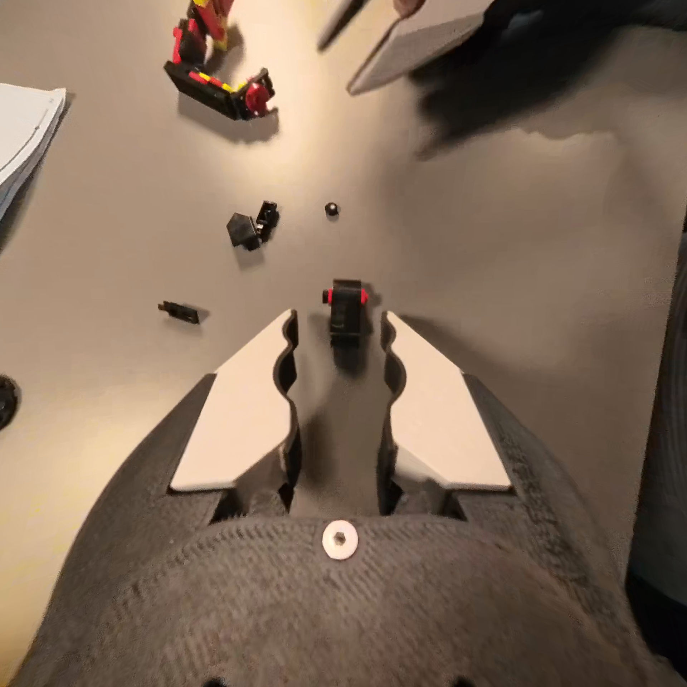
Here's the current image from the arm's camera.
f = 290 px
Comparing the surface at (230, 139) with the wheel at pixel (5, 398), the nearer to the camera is the wheel at pixel (5, 398).
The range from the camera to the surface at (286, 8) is 0.218 meters.
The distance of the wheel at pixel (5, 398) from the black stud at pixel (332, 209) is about 0.202 meters.
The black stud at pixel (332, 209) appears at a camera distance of 0.176 meters.
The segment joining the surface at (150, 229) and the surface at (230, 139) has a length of 0.080 meters.
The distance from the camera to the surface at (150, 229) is 0.176 meters.
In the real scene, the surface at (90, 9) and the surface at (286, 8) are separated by 0.146 meters, point to point.
